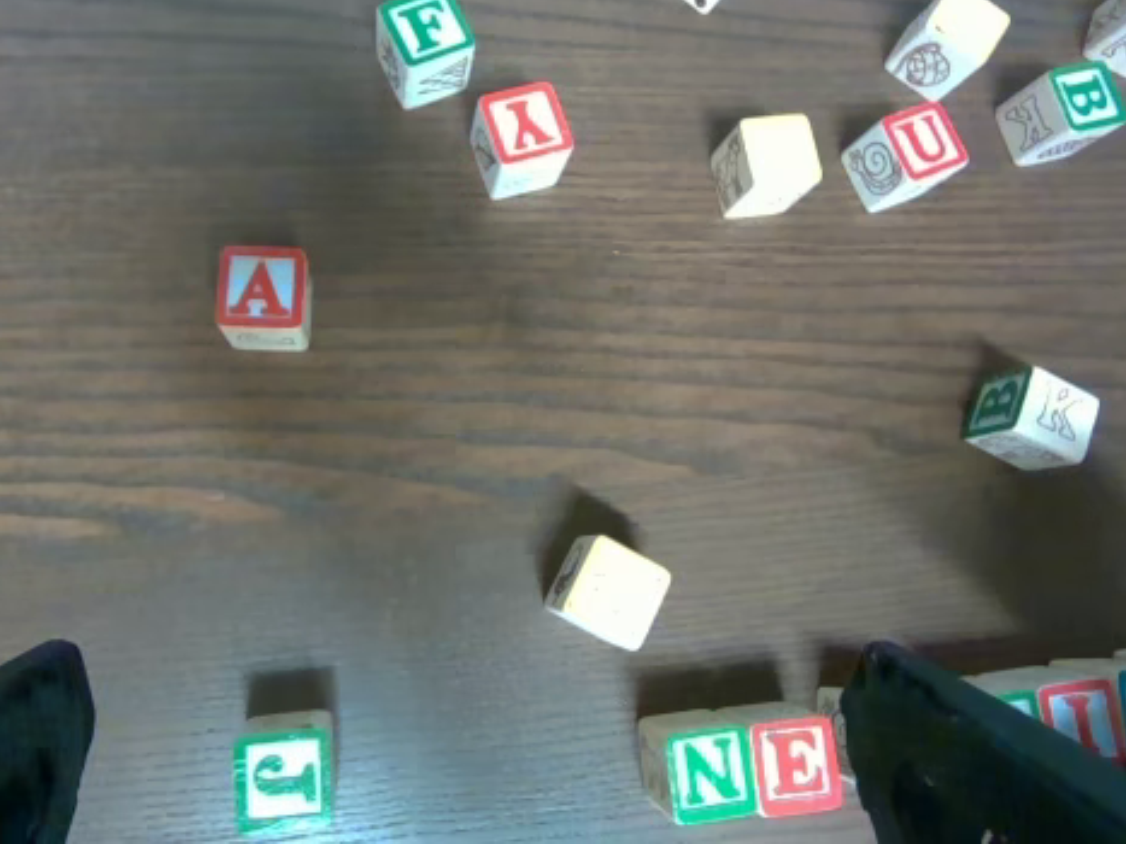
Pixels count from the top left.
Q: Tap the pale block at (770, 155) on its side nearest the green-lettered cube at (425, 39). Does it scoot left or right as the camera sees it?
A: Right.
Q: Which way should the camera pan to push the pale block at (770, 155) further from the centre of the view, right or left?
A: Left.
